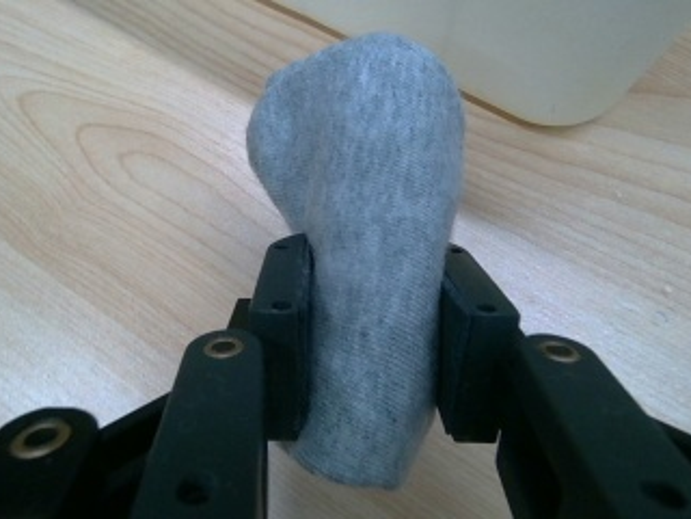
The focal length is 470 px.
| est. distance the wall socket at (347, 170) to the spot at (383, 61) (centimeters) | Not found. |
